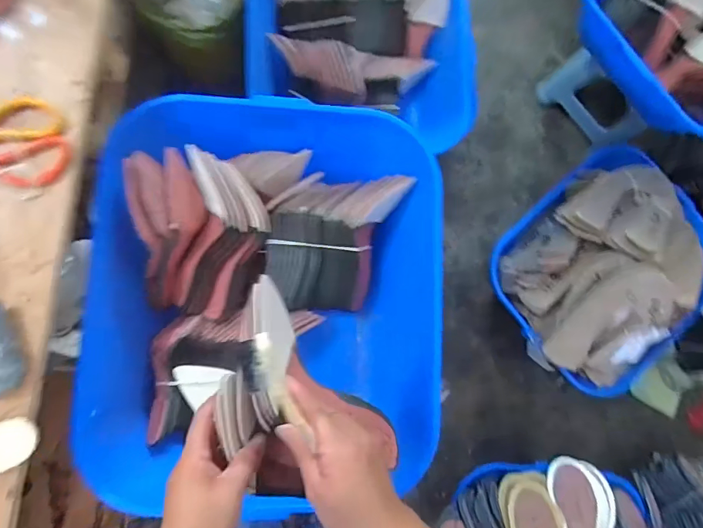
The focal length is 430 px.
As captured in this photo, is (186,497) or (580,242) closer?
(186,497)

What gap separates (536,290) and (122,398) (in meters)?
0.97

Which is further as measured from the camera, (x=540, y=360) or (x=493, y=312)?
(x=493, y=312)

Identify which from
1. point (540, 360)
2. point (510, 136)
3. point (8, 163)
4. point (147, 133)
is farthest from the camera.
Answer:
point (510, 136)

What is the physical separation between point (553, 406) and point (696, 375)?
477mm

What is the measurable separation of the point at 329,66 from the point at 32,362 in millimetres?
860

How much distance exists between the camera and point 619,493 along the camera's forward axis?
109.5 cm

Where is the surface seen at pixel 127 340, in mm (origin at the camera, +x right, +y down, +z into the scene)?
(-351, 119, 677)

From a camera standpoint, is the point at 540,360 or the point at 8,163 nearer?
the point at 8,163

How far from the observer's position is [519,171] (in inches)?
56.75

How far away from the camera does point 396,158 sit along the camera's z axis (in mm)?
739

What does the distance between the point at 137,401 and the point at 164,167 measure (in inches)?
14.52

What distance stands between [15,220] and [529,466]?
3.801ft

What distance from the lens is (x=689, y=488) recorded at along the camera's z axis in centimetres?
120.5

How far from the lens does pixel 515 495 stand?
991mm

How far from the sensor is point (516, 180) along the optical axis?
4.736 feet

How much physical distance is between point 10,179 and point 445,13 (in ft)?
3.29

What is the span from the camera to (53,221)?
525mm

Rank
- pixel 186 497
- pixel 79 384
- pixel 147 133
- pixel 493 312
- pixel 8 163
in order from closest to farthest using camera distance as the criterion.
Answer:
pixel 186 497 < pixel 8 163 < pixel 79 384 < pixel 147 133 < pixel 493 312

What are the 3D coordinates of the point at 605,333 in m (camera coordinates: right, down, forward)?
(0.646, 0.177, 1.100)

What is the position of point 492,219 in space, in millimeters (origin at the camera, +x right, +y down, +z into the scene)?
(437, -138, 1344)

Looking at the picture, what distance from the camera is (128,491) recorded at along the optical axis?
2.056 feet

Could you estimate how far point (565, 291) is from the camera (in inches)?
42.97
